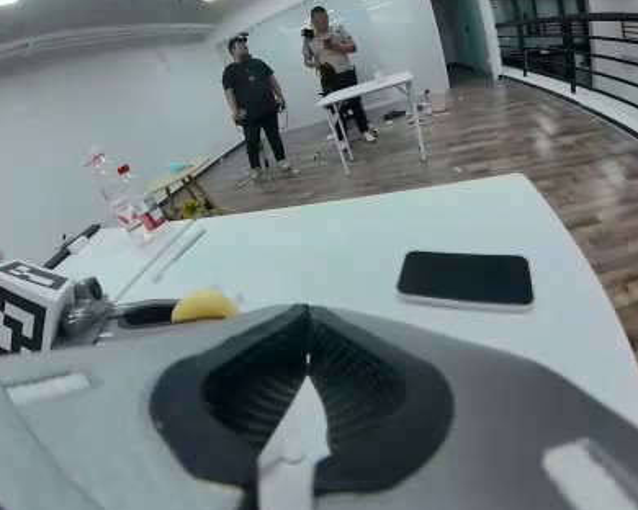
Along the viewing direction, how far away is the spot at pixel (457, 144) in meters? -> It's 1.88 metres away.
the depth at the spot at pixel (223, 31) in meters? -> Close to 3.43 metres.
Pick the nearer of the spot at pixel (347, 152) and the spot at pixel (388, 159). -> The closer one is the spot at pixel (388, 159).
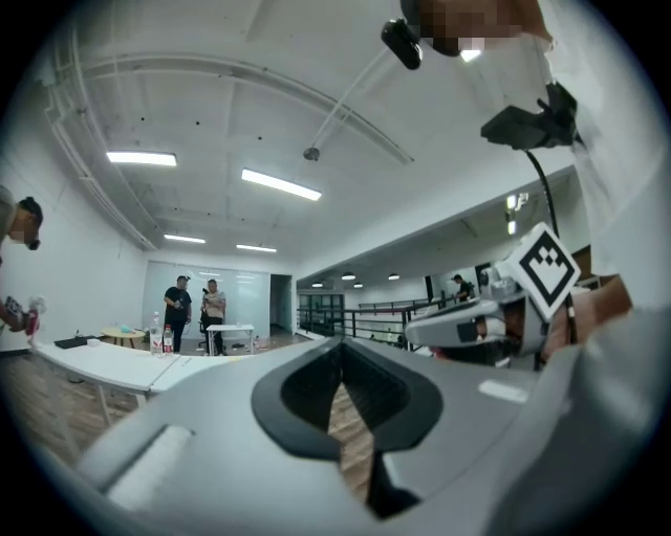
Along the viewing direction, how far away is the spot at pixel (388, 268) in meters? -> It's 6.03 metres away.
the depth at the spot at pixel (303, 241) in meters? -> Close to 5.71 metres.
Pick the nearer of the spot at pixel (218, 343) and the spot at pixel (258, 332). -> The closer one is the spot at pixel (218, 343).
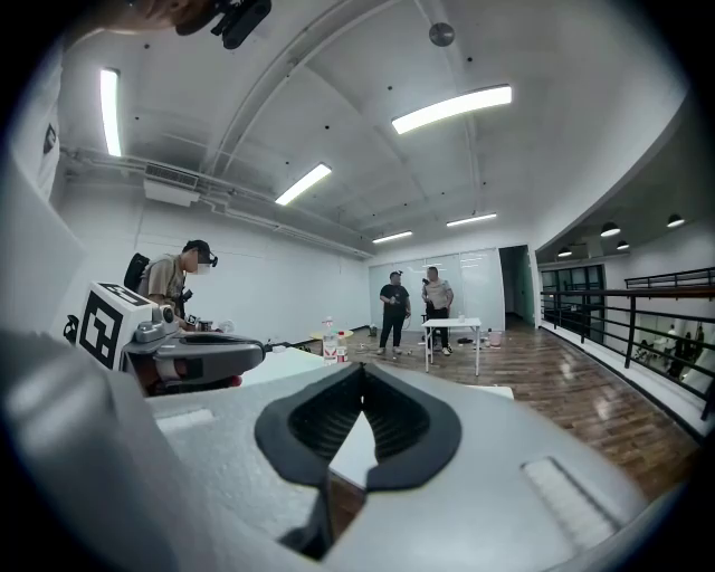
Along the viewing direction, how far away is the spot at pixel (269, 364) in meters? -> It's 0.93 metres away.
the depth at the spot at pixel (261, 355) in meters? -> Close to 0.15 metres.
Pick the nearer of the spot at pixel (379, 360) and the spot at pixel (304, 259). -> The closer one is the spot at pixel (379, 360).
